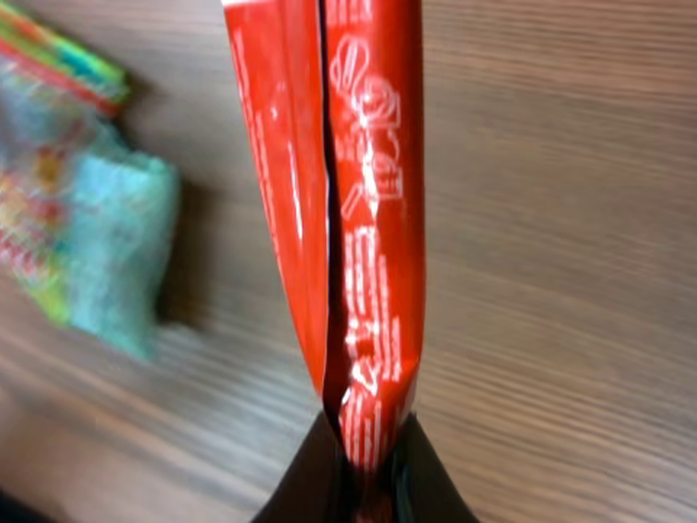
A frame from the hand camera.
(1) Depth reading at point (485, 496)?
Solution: around 9.1 inches
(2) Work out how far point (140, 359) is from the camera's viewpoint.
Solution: around 12.3 inches
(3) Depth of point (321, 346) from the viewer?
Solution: around 2.9 inches
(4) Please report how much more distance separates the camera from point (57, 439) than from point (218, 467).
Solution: around 2.3 inches
